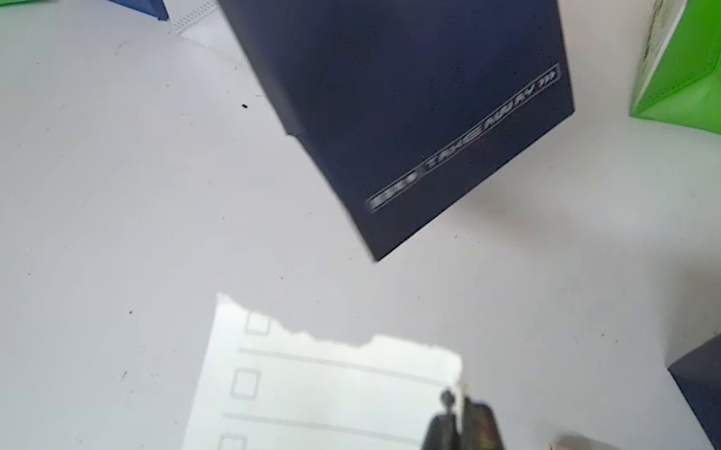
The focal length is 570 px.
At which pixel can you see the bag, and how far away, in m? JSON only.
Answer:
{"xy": [380, 9], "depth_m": 0.220}

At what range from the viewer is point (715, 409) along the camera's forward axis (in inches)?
10.63

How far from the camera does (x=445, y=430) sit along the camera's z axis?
93 millimetres

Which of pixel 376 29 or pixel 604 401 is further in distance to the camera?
pixel 604 401

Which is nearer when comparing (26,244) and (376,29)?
(376,29)

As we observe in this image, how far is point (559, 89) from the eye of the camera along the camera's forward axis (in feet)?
0.93

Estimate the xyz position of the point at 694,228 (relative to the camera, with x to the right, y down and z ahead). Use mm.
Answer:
(221, 3, 354)

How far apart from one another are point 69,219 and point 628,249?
385 millimetres

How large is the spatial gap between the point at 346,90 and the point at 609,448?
0.23m

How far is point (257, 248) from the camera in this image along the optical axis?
0.41m

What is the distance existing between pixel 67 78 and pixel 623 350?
47.8 centimetres

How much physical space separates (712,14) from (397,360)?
0.31 metres

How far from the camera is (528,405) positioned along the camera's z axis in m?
0.33

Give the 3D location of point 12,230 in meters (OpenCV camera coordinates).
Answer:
(-0.236, -0.002, 0.447)

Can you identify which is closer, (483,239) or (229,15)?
(229,15)

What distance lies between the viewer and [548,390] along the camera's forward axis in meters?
0.33

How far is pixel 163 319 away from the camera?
1.293 feet

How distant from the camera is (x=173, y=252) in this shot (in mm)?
416
